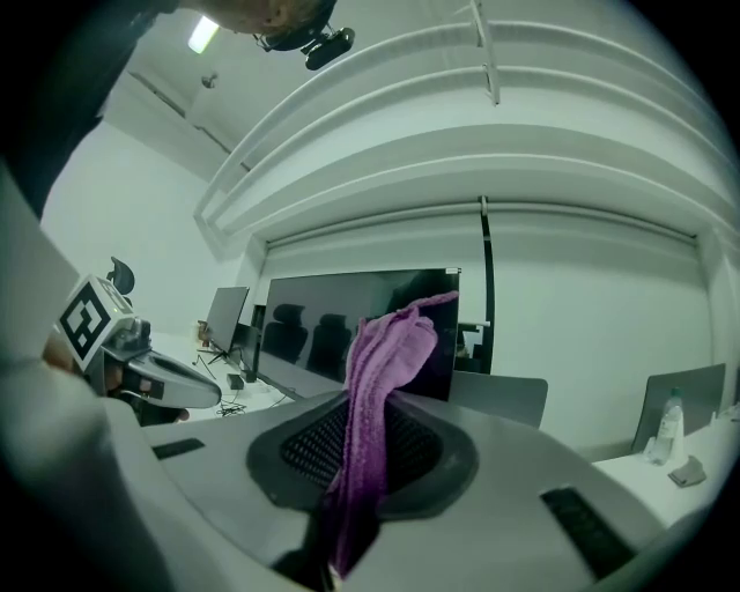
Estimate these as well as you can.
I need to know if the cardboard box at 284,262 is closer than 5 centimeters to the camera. No cardboard box visible.
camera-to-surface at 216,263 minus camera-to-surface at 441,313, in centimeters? 131.7
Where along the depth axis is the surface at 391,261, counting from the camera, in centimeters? 86.8
